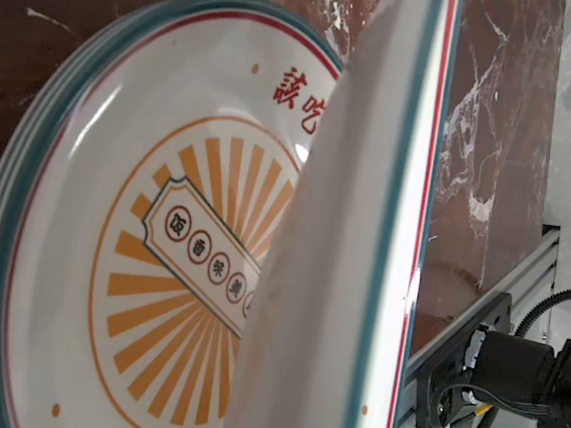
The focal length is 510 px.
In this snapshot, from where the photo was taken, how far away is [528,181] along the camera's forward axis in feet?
1.96

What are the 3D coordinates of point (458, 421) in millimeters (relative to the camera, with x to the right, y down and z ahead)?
(163, 187, 494)

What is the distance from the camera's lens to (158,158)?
0.571 ft

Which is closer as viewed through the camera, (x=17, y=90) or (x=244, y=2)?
(x=17, y=90)

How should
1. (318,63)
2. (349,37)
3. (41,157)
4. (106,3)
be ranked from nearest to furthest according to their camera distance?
1. (41,157)
2. (106,3)
3. (318,63)
4. (349,37)

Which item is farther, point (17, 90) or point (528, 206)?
point (528, 206)

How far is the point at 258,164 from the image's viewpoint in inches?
8.51

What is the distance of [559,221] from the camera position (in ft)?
2.40

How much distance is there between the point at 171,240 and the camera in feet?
0.60

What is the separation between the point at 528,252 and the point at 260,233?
0.51 m

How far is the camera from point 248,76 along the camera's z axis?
198 millimetres

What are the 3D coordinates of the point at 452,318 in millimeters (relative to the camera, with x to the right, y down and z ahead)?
(147, 89, 469)

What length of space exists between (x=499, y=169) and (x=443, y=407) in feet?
0.71

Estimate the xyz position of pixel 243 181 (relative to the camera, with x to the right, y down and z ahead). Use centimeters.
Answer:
(-1.8, -1.2, 21.0)

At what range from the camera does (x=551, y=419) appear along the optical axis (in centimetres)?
41.6

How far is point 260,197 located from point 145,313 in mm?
71

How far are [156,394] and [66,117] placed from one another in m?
0.10

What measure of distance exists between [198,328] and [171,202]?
5.0 cm

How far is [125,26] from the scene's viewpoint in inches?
5.46

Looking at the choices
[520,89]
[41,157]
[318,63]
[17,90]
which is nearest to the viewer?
[41,157]

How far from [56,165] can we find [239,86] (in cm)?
8.5

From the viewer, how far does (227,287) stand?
0.21 metres

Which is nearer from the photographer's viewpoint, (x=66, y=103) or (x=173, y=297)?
(x=66, y=103)
